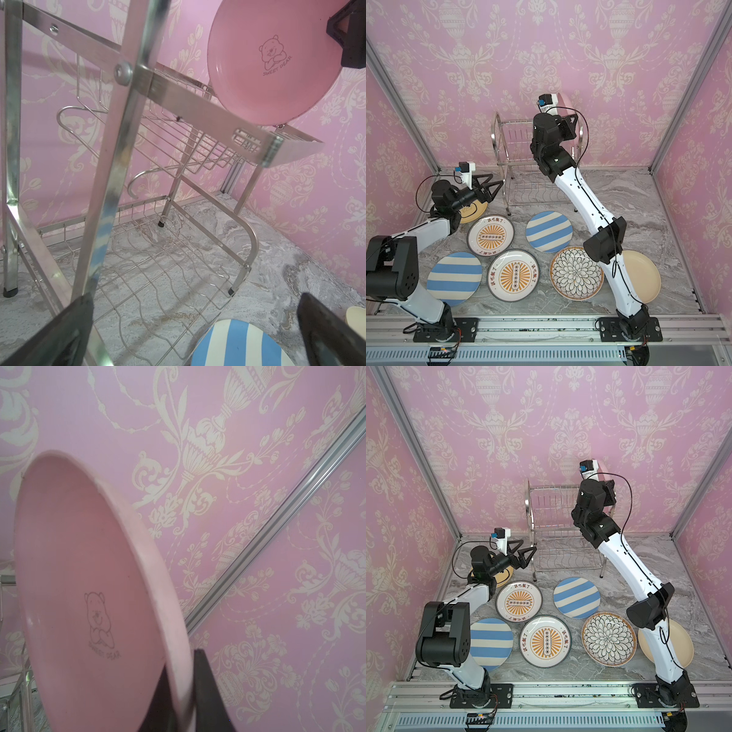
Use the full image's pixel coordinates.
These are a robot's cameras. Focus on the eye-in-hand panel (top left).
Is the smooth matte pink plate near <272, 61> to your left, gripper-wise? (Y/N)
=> N.
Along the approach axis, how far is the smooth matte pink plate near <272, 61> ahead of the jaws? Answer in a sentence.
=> Measured along the approach axis, the fingertips are short of the smooth matte pink plate near <272, 61> by 31 cm.
